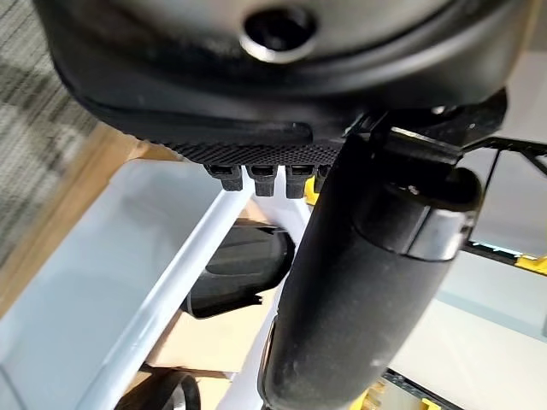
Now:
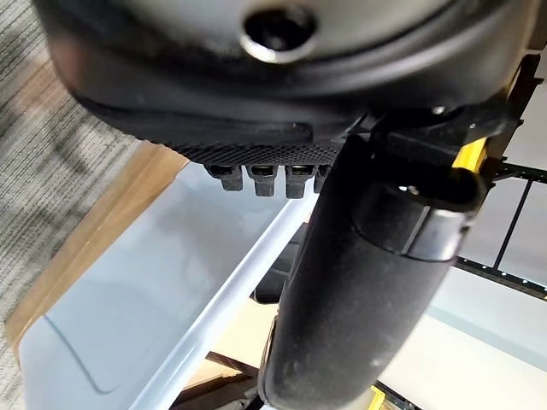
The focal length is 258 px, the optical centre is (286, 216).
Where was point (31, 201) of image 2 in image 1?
out of view
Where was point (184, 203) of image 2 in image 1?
[132, 192]
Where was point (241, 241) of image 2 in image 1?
[185, 225]
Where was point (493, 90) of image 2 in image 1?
on the gripper
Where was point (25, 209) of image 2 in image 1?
out of view
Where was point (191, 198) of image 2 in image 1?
[139, 186]
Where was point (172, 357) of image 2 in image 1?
[114, 347]
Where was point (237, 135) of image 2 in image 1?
on the gripper
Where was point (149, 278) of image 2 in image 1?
[97, 271]
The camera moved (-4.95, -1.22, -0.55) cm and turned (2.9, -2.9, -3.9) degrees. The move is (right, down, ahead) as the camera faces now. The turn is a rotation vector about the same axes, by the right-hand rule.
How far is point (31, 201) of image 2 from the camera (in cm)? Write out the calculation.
Match in image 1: out of view, so can't triangulate
Depth by eye: about 45.7 cm
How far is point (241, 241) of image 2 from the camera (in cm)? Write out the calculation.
Match in image 1: (185, 225)
Lens distortion: small
Without the rotation = (185, 225) rotated by (-2.9, 2.9, 3.9) degrees = (199, 231)
Shift in x = 199 - 241 = -42 px
Pixels from centre = 199 - 286 = -87 px
Depth = (focal length * move right - pixels from centre * move ahead) / shift = (258 * (-4.95) - (-87) * (-0.55)) / (-42) = (-1277.1 - 47.85) / (-42) = -1324.95 / (-42) = 31.5 cm
